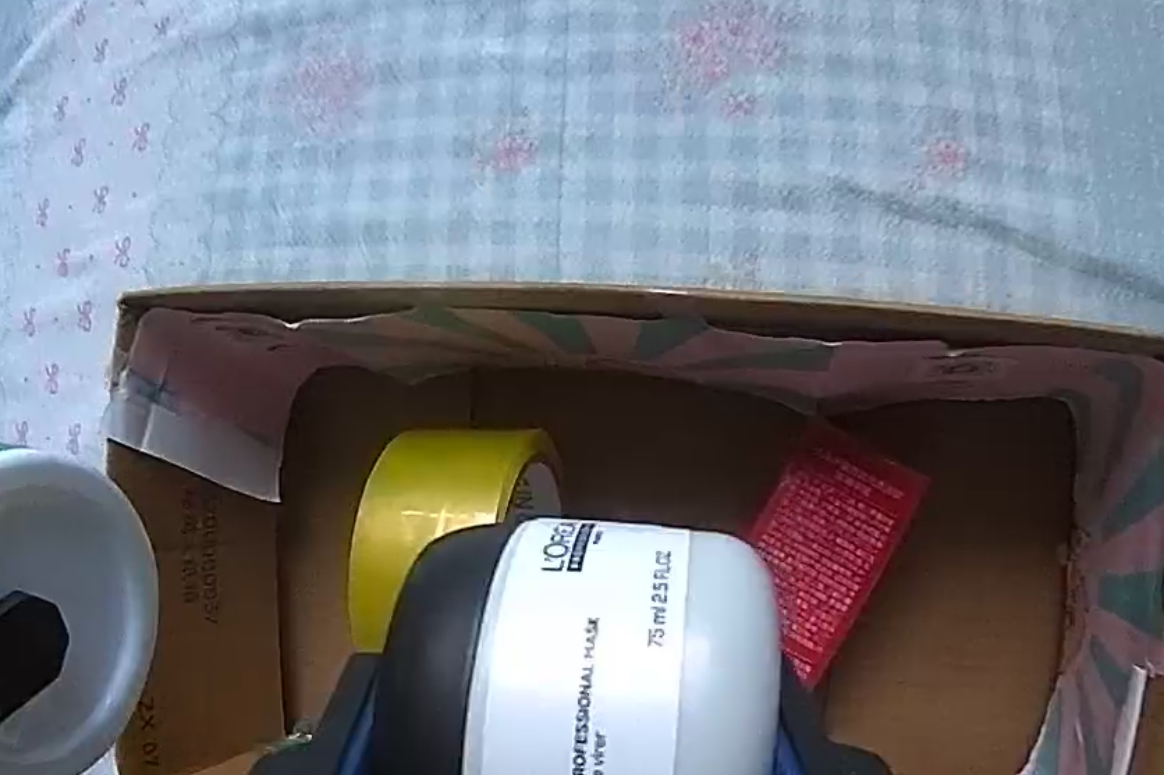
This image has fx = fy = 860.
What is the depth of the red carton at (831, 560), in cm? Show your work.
True size ≈ 4.2 cm
Opposite edges: (753, 516), (877, 586)
Size in the image = √((877 − 753)² + (586 − 516)²) = 142 px
Depth = focal length × true size / size in the image = 860 × 4.2 / 142 = 25.4 cm
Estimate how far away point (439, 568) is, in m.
0.11
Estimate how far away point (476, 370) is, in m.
0.30
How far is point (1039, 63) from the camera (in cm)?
24.7
